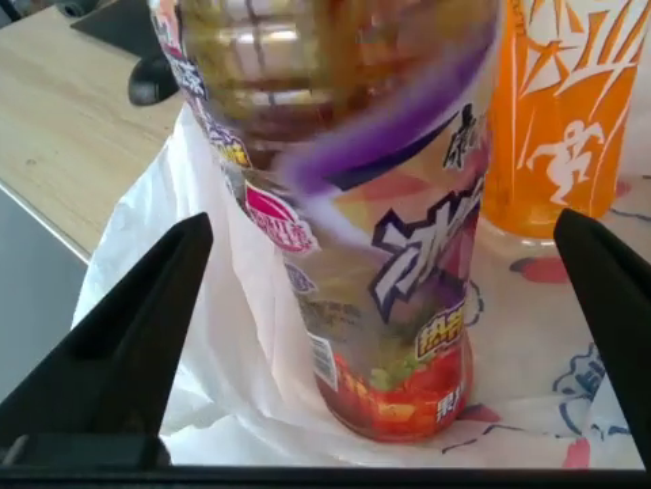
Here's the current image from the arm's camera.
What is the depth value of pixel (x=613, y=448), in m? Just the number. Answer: 0.146
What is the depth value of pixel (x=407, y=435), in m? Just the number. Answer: 0.157
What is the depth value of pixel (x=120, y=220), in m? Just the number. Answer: 0.187
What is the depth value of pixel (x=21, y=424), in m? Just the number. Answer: 0.066
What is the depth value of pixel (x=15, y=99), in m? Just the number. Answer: 0.497
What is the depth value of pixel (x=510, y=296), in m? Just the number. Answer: 0.210
